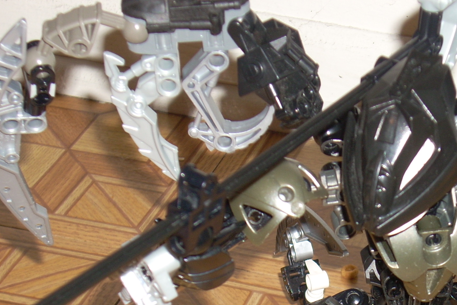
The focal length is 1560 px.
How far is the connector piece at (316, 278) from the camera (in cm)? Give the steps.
Opposite edges: (312, 259), (312, 302)
True size ≈ 1.9 cm
Size in pixels = 302 − 259 = 43 px
Distance = focal length × true size ÷ size in pixels = 1560 × 1.9 ÷ 43 = 68.9 cm
